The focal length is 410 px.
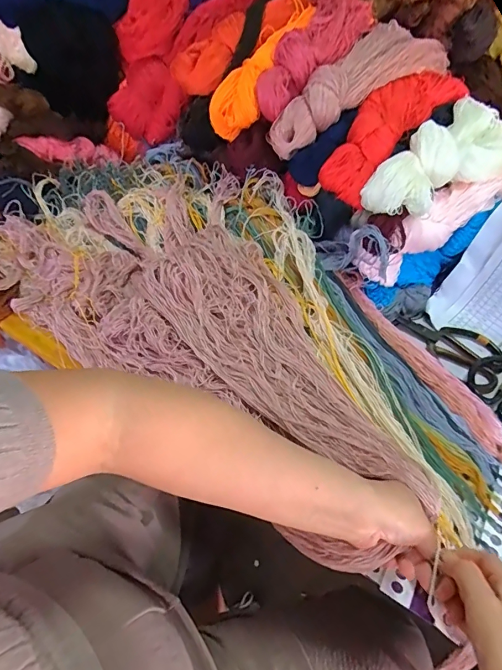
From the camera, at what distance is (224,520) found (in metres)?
0.772

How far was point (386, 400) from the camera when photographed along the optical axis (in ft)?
1.590

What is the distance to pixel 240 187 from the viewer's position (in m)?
0.621

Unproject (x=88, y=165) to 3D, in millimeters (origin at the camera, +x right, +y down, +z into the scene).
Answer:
(-279, -292, 711)

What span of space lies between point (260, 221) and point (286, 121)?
0.138 m

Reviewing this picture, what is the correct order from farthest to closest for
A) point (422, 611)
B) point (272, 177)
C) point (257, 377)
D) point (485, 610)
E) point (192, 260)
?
point (272, 177)
point (192, 260)
point (257, 377)
point (422, 611)
point (485, 610)

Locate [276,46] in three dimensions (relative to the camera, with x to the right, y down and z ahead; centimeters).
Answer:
(3.7, -41.1, 58.7)

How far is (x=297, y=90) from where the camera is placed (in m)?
0.569

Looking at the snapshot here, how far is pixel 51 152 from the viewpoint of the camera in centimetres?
70.0

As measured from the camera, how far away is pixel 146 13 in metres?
0.621

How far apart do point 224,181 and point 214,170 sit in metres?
0.031

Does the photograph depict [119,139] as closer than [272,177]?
No

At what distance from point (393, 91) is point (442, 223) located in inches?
7.83

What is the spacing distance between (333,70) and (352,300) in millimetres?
310

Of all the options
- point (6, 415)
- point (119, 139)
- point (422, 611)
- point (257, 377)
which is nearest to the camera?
point (6, 415)

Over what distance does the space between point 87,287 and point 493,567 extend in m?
0.583

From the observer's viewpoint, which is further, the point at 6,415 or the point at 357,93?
the point at 357,93

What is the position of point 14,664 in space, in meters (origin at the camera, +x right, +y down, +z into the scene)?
(-0.136, 0.189, 0.236)

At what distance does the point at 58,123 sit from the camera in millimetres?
719

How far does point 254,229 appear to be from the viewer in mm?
603

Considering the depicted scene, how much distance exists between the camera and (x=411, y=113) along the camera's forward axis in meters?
0.572

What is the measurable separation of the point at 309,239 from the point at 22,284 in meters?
0.436

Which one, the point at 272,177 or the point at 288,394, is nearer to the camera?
the point at 288,394
